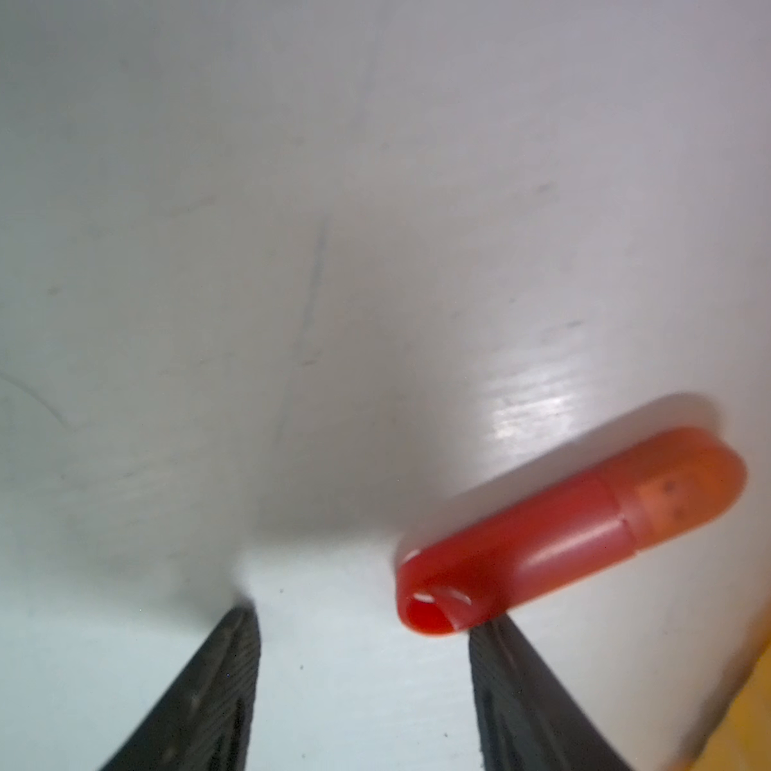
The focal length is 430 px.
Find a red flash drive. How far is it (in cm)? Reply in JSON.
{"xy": [573, 527], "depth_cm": 7.5}
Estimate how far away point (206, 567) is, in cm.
8.7
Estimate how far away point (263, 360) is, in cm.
6.7
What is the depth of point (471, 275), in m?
0.061
